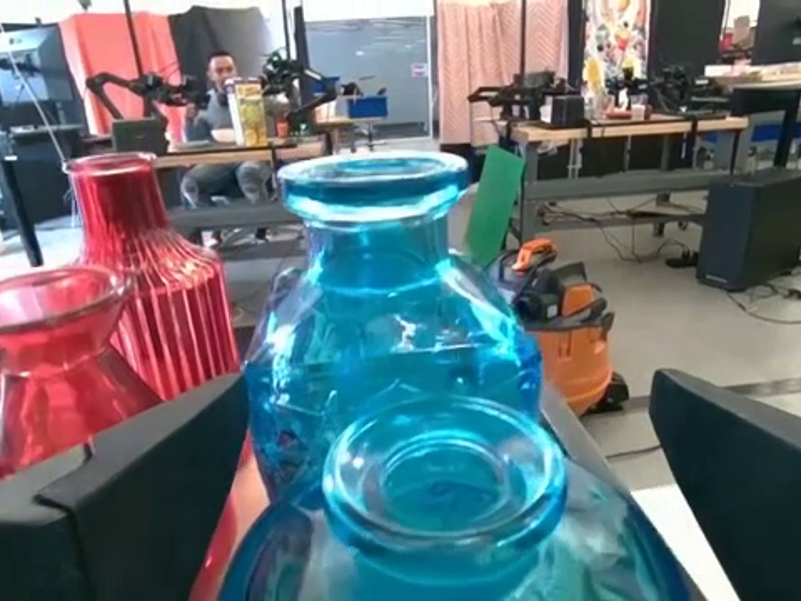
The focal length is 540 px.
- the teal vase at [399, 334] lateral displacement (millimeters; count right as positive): -11
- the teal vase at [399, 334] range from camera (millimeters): 113
